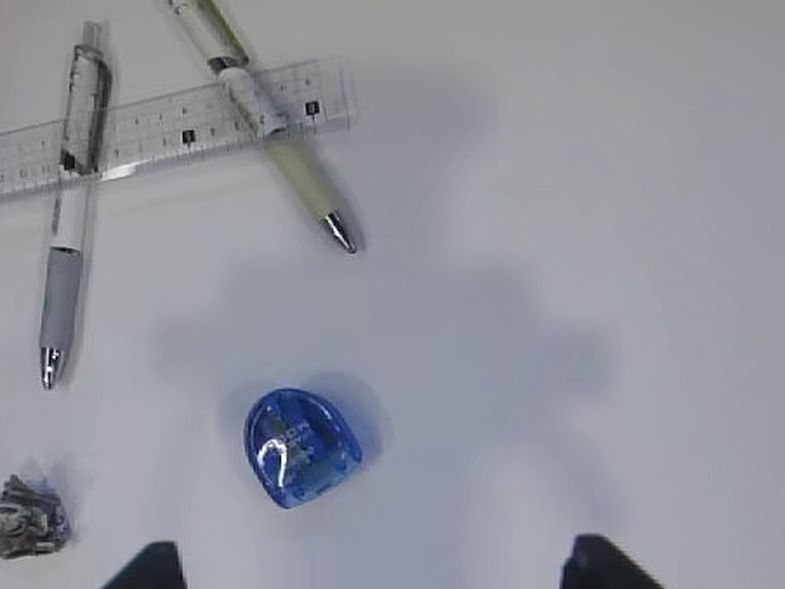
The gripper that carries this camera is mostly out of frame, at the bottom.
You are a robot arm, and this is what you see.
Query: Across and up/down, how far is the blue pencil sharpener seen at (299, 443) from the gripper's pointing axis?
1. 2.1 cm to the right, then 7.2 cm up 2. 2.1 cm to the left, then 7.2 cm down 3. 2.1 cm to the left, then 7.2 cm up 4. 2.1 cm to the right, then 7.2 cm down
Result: 2.
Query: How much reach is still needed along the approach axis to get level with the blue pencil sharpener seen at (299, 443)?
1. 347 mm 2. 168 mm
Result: 2.
